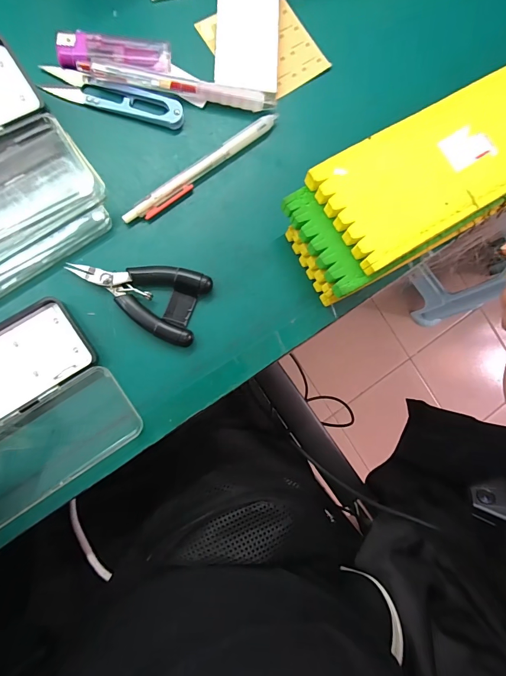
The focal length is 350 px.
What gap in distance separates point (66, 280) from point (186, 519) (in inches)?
8.86

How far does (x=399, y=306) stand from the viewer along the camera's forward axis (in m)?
1.114

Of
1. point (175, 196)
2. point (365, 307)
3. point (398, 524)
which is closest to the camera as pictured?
point (175, 196)

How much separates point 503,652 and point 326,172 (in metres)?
0.448

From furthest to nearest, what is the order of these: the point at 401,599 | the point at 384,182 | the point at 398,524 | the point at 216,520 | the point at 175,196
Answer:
the point at 398,524, the point at 401,599, the point at 216,520, the point at 175,196, the point at 384,182

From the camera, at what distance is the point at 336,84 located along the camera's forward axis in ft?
0.998

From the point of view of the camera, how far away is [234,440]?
1.349 ft

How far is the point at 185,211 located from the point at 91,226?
0.068 m

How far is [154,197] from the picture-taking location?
25.7 cm

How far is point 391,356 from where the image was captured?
44.21 inches

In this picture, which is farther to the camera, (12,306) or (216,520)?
(216,520)

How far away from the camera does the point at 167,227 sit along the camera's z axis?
0.266m

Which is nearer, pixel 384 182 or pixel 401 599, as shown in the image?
pixel 384 182

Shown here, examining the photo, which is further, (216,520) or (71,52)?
(216,520)

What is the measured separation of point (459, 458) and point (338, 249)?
36.5 cm

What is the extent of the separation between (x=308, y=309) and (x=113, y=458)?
177 mm

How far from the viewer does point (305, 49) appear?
289mm

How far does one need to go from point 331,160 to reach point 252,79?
0.337ft

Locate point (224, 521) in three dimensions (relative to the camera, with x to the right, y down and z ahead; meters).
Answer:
(-0.025, 0.162, 0.312)

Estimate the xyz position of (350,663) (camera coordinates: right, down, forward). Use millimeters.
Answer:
(56, 187, 204)

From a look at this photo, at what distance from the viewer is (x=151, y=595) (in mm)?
285

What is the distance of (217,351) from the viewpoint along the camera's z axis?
261mm

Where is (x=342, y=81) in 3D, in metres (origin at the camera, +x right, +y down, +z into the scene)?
(0.077, -0.222, 0.306)
